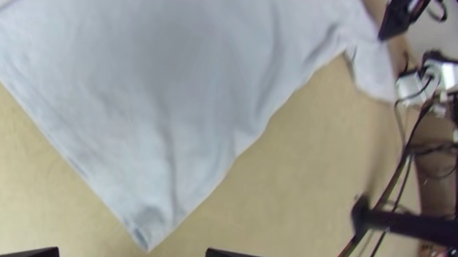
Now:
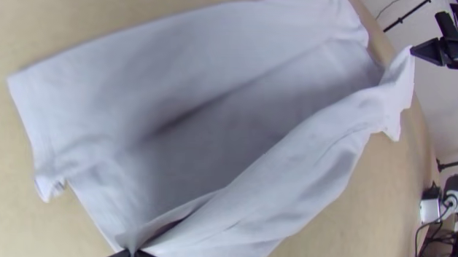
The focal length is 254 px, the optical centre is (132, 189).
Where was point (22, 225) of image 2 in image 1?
out of view
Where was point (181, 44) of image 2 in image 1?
out of view
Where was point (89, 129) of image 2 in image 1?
out of view
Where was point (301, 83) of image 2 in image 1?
out of view
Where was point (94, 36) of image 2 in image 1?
out of view
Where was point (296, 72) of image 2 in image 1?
out of view
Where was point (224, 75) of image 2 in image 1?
out of view
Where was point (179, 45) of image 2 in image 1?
out of view
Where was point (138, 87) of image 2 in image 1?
out of view
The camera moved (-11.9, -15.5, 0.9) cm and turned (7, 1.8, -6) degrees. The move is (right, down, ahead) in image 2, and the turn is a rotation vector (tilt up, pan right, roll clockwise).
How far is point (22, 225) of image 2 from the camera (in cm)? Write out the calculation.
Same point in image 1: out of view, so can't triangulate
Estimated depth ≈ 20.2 cm
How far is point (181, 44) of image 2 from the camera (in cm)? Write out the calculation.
Same point in image 1: out of view, so can't triangulate
Estimated depth ≈ 23.0 cm
